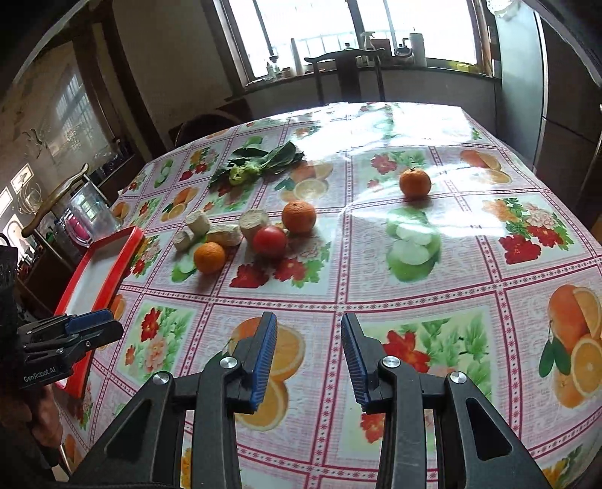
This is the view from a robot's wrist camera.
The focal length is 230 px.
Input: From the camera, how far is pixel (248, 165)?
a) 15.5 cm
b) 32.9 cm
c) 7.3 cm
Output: b
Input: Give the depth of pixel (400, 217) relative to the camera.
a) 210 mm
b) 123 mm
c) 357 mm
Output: a
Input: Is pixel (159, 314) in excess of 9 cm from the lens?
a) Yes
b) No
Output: a
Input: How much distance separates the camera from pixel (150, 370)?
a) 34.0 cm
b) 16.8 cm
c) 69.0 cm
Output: b
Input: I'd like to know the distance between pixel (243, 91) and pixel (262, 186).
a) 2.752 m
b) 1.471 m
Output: b
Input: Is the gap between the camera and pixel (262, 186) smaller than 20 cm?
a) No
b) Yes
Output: a
